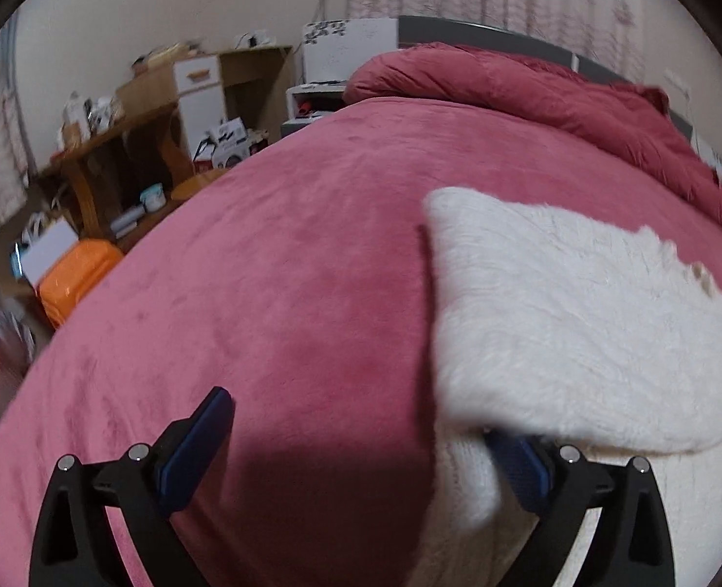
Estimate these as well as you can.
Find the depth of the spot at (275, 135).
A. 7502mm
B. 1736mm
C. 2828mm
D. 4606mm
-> B
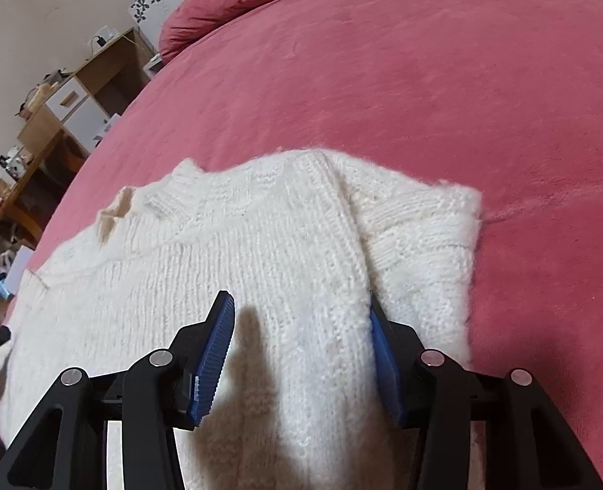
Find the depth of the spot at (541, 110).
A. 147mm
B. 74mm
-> A
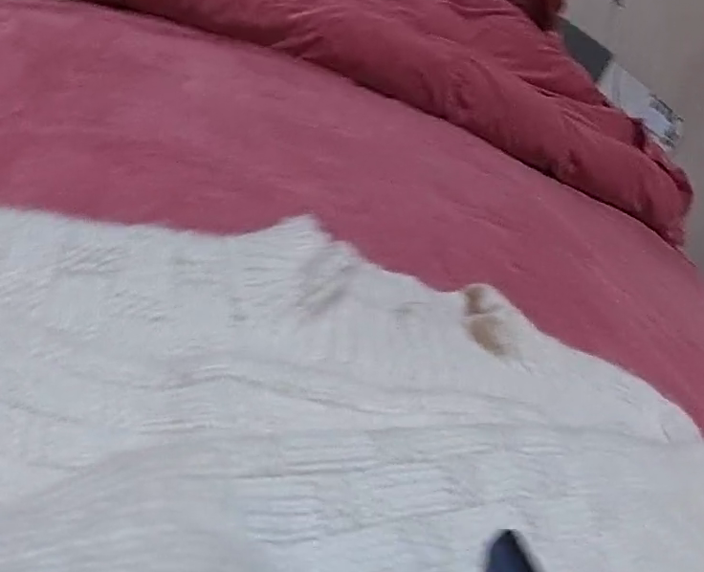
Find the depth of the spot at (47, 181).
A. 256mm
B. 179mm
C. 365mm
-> A
